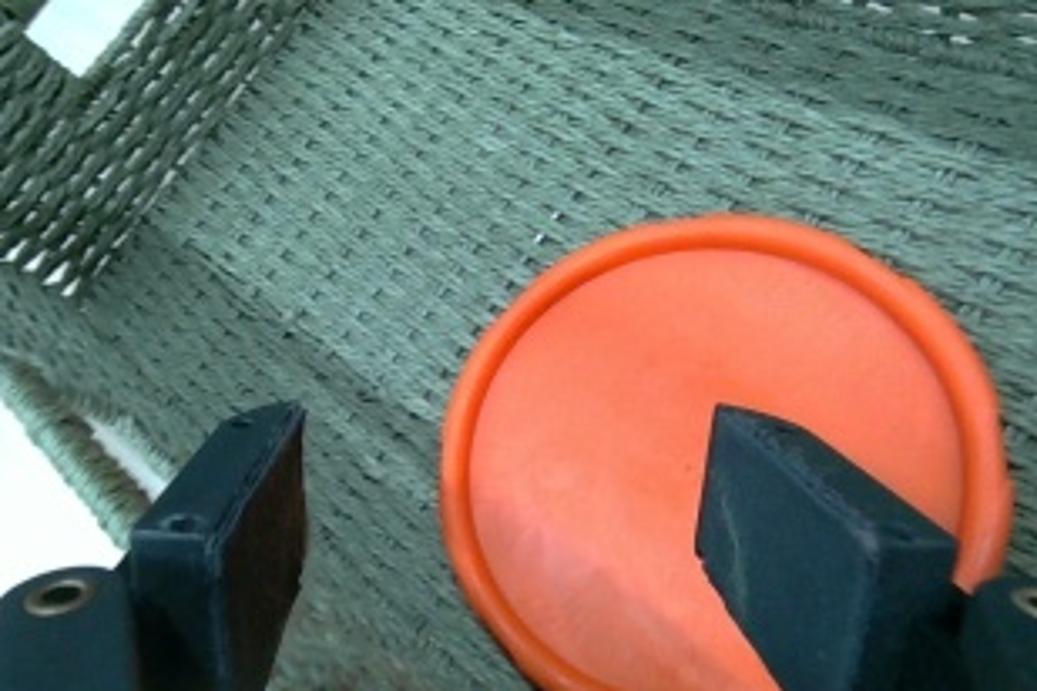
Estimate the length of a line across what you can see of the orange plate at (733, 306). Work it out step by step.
True size ~ 14.8 cm
Edge pixels: (510, 651), (921, 290)
Size in pixels = sqrt((921 - 510)**2 + (651 - 290)**2) = 547 px
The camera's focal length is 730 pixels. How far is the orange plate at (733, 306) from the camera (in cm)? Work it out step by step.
Distance = focal length * true size / size in pixels = 730 * 14.8 / 547 = 19.8 cm
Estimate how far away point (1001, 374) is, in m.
0.200
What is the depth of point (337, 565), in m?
0.255
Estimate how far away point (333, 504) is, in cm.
27.0
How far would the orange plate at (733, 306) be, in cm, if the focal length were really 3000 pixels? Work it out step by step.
Distance = focal length * true size / size in pixels = 3000 * 14.8 / 547 = 81.2 cm
